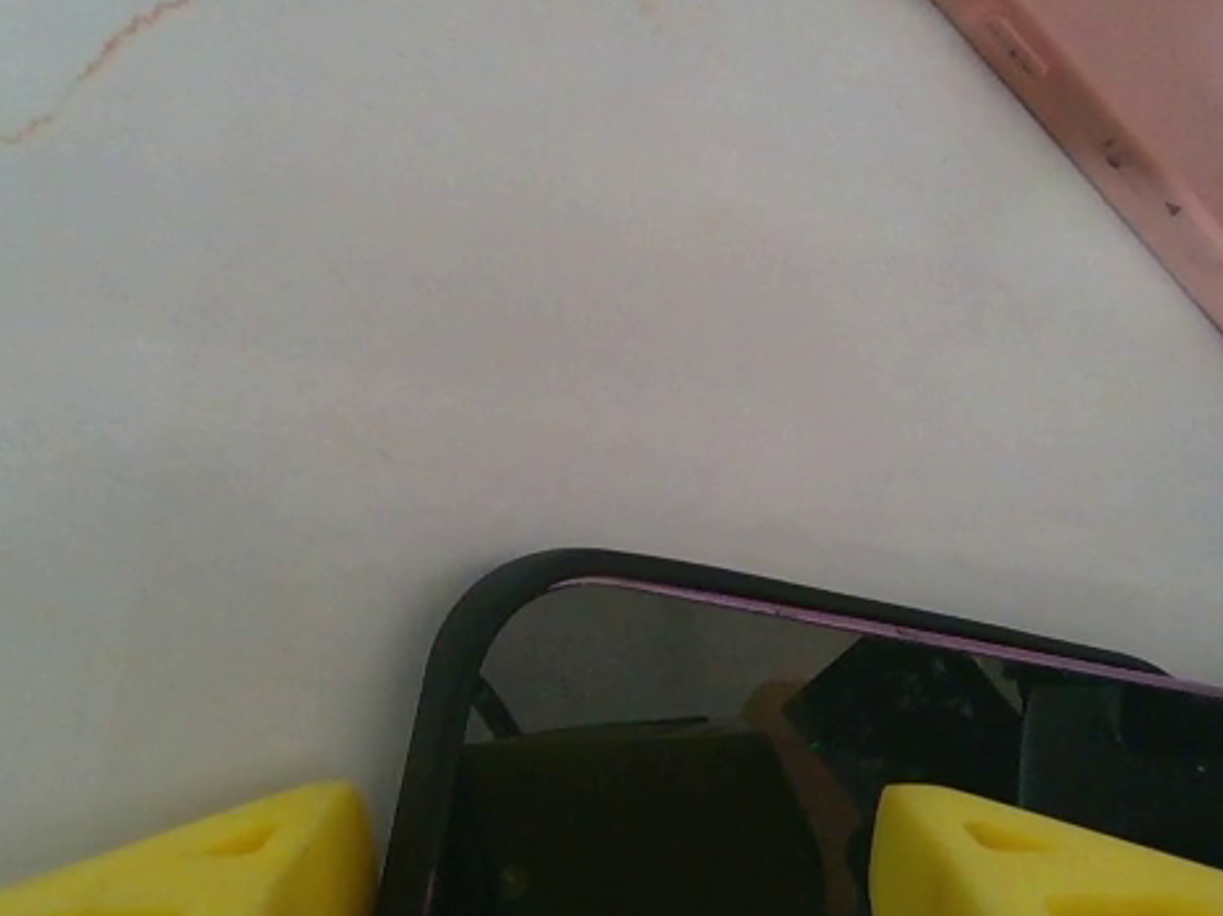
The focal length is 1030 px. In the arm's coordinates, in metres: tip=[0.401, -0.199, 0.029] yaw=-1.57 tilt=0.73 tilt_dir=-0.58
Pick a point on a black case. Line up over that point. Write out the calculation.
Black case: at (452, 669)
Going straight down, the gripper lands at: (620, 839)
Gap right in the picture: about -0.015 m
Gap up in the picture: about 0.016 m
Picture right, in the arm's axes = (cos(yaw), sin(yaw)) = (cos(-1.57), sin(-1.57)) = (0.001, -1.000)
Picture up, in the arm's axes = (-sin(yaw), cos(yaw)) = (1.000, 0.001)
Move = gap right * picture right + gap up * picture up = -0.015 * (0.001, -1.000) + 0.016 * (1.000, 0.001) = (0.016, 0.015) m
Goal = tip + move = (0.401, -0.199) + (0.016, 0.015) = (0.417, -0.184) m
Length of the move = sqrt(0.016^2 + 0.015^2) = 0.022 m
Already lined up (within 0.02 m)? 0.022 >= 0.02, so no
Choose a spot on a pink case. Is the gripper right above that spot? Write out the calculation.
Pink case: at (1151, 69)
Going straight down, the gripper lands at: (620, 839)
Gap right in the picture: about 0.091 m
Gap up in the picture: about 0.099 m
Picture right, in the arm's axes = (cos(yaw), sin(yaw)) = (cos(-1.57), sin(-1.57)) = (0.001, -1.000)
Picture up, in the arm's axes = (-sin(yaw), cos(yaw)) = (1.000, 0.001)
Move = gap right * picture right + gap up * picture up = 0.091 * (0.001, -1.000) + 0.099 * (1.000, 0.001) = (0.099, -0.091) m
Goal = tip + move = (0.401, -0.199) + (0.099, -0.091) = (0.500, -0.290) m
Length of the move = sqrt(0.099^2 + (-0.091)^2) = 0.134 m
Lined up (within 0.02 m)? 0.134 >= 0.02, so no
